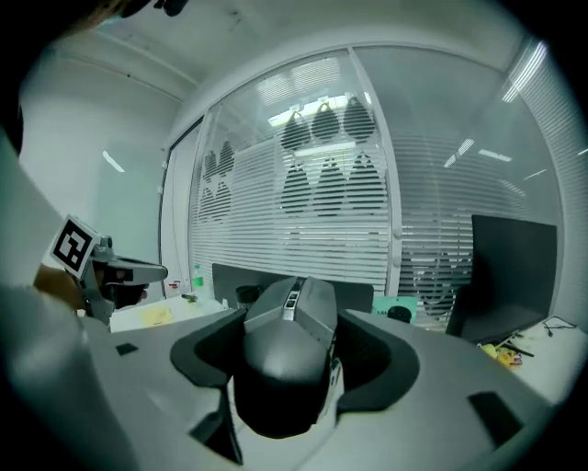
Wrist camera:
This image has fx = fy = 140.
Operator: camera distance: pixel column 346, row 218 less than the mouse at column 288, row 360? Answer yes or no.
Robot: No.
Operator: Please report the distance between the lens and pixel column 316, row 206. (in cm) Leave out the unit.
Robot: 55.2
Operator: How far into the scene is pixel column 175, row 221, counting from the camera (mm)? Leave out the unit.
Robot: 1212
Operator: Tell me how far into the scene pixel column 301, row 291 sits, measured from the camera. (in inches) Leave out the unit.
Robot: 4.0
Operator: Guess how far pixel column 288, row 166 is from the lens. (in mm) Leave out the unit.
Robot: 609
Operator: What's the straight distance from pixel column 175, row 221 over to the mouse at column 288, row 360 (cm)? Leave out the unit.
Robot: 174.5
